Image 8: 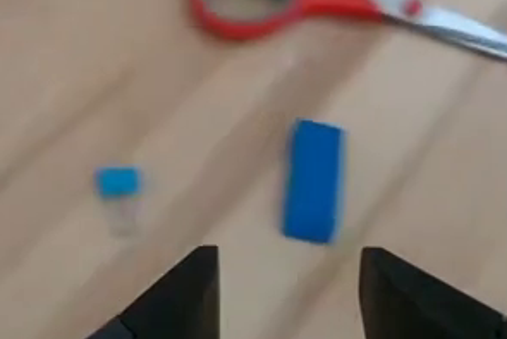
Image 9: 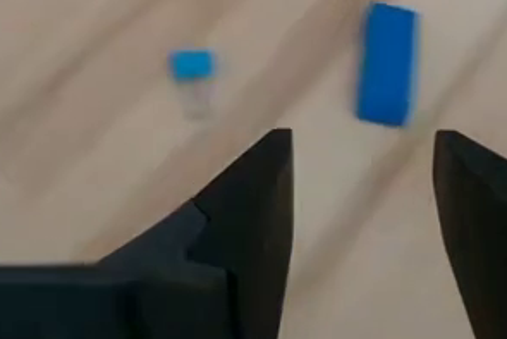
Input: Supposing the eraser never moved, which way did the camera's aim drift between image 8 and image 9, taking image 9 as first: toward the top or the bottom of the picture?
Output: the top
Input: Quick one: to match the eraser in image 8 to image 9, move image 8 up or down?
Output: up
